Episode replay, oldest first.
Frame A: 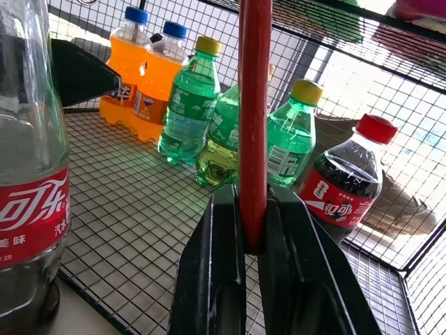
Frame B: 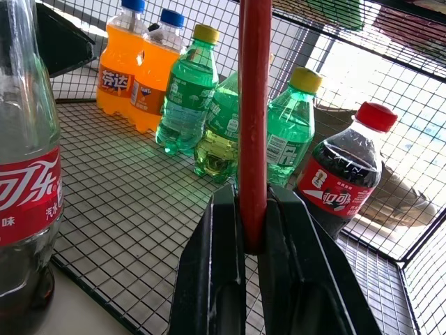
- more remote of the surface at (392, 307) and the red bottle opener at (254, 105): The surface at (392, 307)
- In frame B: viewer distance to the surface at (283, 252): 0.064 m
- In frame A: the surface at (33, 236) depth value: 0.106 m
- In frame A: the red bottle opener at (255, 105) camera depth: 0.070 m
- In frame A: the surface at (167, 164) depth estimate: 0.368 m
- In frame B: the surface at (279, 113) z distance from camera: 0.274 m
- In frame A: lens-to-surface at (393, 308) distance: 0.271 m
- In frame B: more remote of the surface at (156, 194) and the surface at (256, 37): The surface at (156, 194)
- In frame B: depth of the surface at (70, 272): 0.176 m
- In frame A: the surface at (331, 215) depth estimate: 0.231 m
